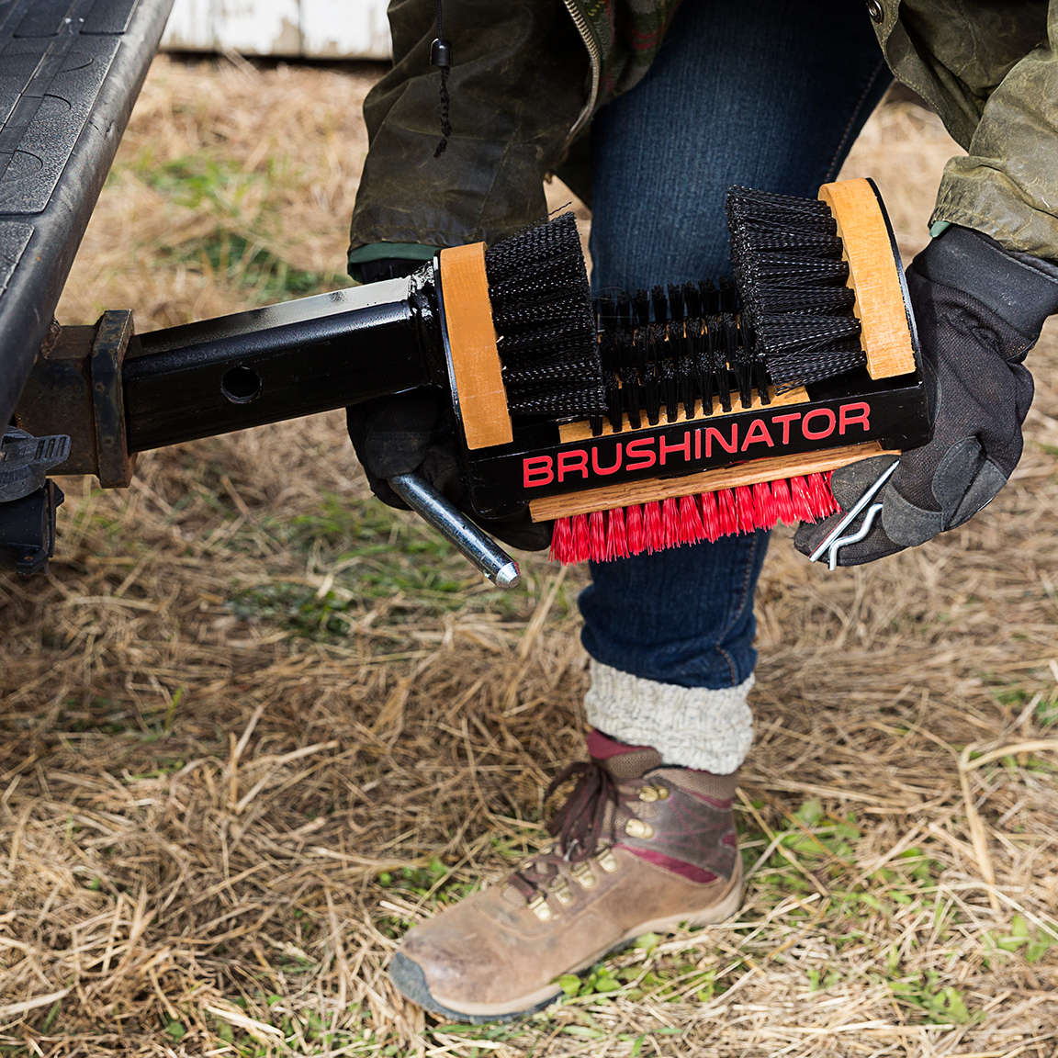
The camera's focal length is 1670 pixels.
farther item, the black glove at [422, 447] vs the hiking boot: The hiking boot.
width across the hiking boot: 122 millimeters.
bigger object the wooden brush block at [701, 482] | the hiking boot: The hiking boot.
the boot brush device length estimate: 496 millimeters.
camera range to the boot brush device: 921 millimeters.
